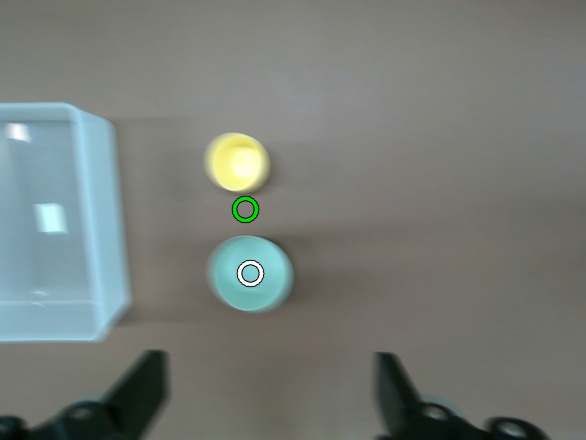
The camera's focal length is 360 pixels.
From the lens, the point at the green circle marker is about 22 inches away.
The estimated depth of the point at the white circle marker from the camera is 23 inches.
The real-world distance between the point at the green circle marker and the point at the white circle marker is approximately 4 inches.
